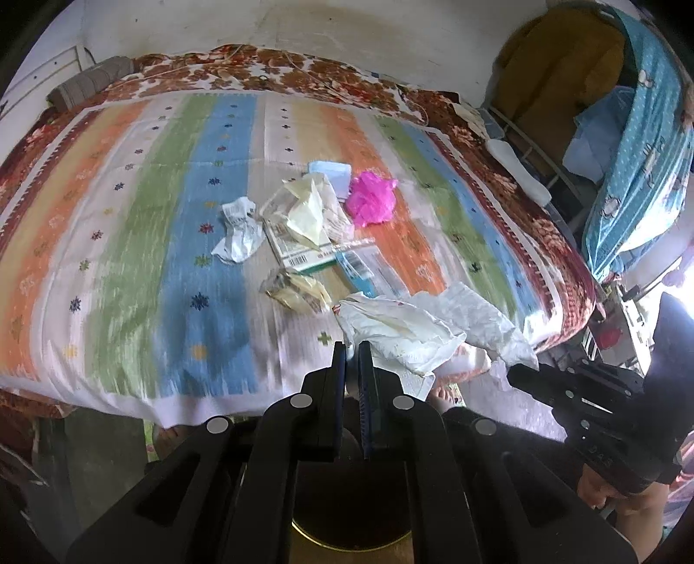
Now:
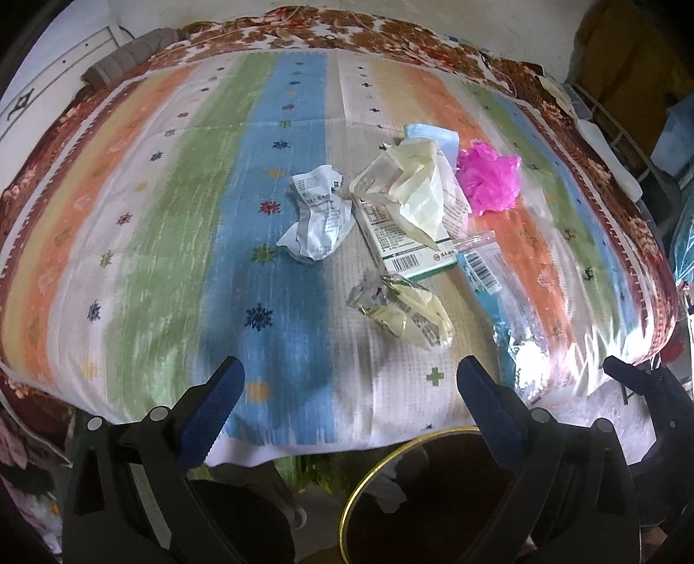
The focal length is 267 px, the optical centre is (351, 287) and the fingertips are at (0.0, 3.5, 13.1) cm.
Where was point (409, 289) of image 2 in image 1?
[299, 276]
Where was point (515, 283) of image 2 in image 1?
[391, 274]
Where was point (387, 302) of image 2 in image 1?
[283, 285]
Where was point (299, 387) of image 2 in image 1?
[228, 348]
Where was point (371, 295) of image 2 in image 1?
[272, 281]
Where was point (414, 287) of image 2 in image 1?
[303, 275]
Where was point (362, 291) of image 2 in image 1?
[268, 280]
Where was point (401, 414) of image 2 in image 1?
[302, 368]
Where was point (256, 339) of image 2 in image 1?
[198, 316]
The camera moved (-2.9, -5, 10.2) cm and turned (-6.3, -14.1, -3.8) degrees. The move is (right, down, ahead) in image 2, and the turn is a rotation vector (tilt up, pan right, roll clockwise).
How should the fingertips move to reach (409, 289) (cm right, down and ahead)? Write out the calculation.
Match in image 1: (299, 276)
Lens distortion: small
Without the rotation = (299, 276) rotated by (6.3, 14.1, 3.8) degrees = (367, 245)
Parallax in y = 245 - 289 = -44 px
Pixels from centre = 245 - 287 = -42 px
Depth = (focal length * move down - pixels from centre * move ahead) / parallax = (267 * (-5) - (-42) * 10.2) / (-44) = (-1335 - (-428.4)) / (-44) = -906.6 / (-44) = 20.6 cm
Right of the camera = (x - centre x) * depth / focal length = (409 - 351) * 20.6 / 267 = 4.5 cm
Down from the camera = (y - centre y) * depth / focal length = (289 - 287) * 20.6 / 267 = 0.2 cm
From the fingertips = (right, down, depth) - fingertips = (4.5, 0.2, 20.6) - (0.0, 3.5, 13.1) = (4.5, -3.3, 7.5) cm
If I closed now, would that point be between the fingertips? no
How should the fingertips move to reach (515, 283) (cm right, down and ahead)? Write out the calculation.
Match in image 1: (391, 274)
Lens distortion: too large to triangulate
Depth: about 25.5 cm
Right of the camera: about 18.1 cm
Down from the camera: about -0.3 cm
From the fingertips = (right, down, depth) - fingertips = (18.1, -0.3, 25.5) - (0.0, 3.5, 13.1) = (18.1, -3.8, 12.4) cm
If I closed now, would that point be between the fingertips? no
